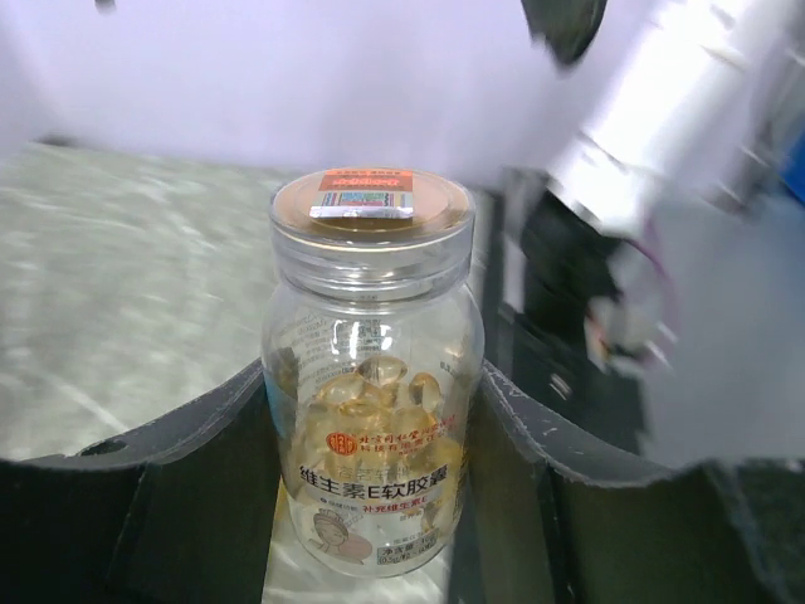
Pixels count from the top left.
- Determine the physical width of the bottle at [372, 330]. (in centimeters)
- 4.7 centimeters
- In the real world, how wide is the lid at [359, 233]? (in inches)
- 1.4 inches
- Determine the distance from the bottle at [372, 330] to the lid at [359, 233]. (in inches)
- 0.8 inches
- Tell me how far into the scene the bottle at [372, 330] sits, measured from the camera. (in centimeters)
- 9.3 centimeters
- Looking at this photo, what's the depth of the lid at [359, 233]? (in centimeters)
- 8.2 centimeters
